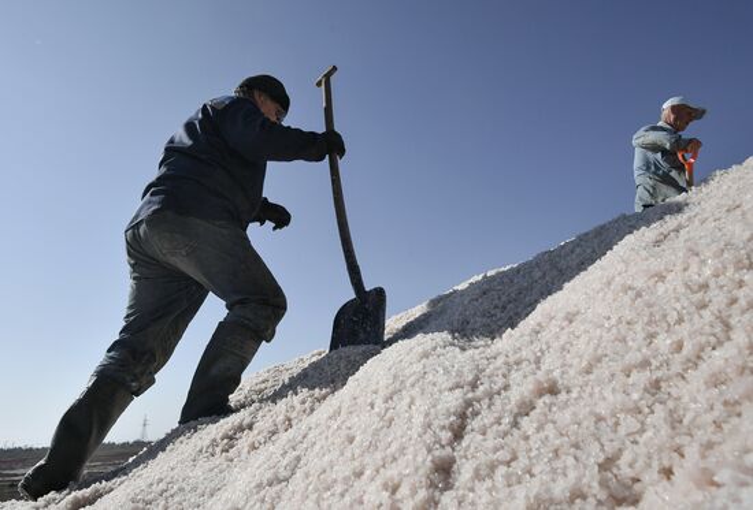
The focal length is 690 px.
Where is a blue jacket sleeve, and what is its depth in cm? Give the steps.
Location: (267, 136)
Edges: (218, 119), (325, 156)
Apparent size = sqrt((325 - 218)**2 + (156 - 119)**2) = 113 px
Physical size ~ 41.3 cm
Depth = focal length * physical size / apparent size = 690 * 41.3 / 113 = 252.2 cm
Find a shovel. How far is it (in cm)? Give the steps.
Location: (366, 301)
Edges: (325, 71), (363, 345)
Apparent size = sqrt((363 - 325)**2 + (345 - 71)**2) = 277 px
Physical size ~ 107.9 cm
Depth = focal length * physical size / apparent size = 690 * 107.9 / 277 = 268.8 cm
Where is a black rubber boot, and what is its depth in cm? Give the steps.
Location: (77, 438)
Edges: (30, 498), (117, 383)
Apparent size = sqrt((117 - 30)**2 + (498 - 383)**2) = 144 px
Physical size ~ 46.2 cm
Depth = focal length * physical size / apparent size = 690 * 46.2 / 144 = 221.4 cm
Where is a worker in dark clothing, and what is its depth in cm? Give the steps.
Location: (192, 268)
Edges: (36, 498), (282, 88)
Apparent size = sqrt((282 - 36)**2 + (498 - 88)**2) = 478 px
Physical size ~ 170.4 cm
Depth = focal length * physical size / apparent size = 690 * 170.4 / 478 = 246.0 cm
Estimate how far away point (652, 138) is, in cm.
384.7
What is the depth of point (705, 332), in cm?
136.7
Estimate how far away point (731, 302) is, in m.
1.405
